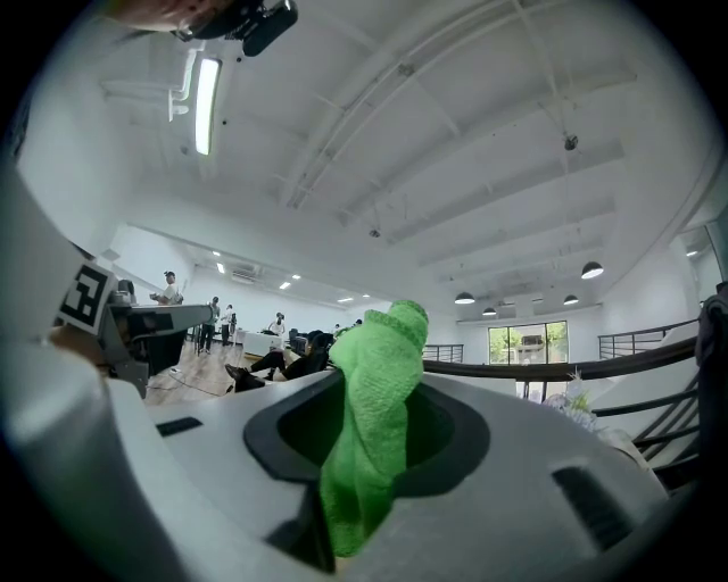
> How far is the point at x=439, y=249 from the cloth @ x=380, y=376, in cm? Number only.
464.3
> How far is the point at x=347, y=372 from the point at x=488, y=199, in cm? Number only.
368.9
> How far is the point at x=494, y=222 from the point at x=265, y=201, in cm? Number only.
460.4
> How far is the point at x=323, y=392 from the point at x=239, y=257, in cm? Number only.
345.0
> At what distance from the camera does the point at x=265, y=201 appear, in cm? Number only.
285.4
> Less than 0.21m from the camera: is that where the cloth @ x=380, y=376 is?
yes
